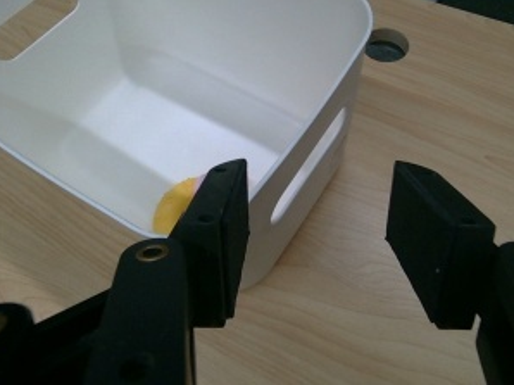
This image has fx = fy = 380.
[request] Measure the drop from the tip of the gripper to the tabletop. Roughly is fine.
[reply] Around 19 centimeters.
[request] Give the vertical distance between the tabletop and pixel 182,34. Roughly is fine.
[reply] Around 4 centimeters.
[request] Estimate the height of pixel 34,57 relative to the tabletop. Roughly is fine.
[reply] Around 8 centimeters.
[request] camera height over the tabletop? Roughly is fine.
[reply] Around 29 centimeters.
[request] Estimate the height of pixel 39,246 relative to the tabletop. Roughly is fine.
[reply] Around 0 centimeters.
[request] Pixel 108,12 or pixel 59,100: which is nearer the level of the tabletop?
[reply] Pixel 59,100.
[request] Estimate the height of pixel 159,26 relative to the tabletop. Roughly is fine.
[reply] Around 4 centimeters.
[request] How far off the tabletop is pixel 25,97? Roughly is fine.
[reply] Around 6 centimeters.
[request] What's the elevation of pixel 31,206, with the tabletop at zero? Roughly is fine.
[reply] Around 0 centimeters.
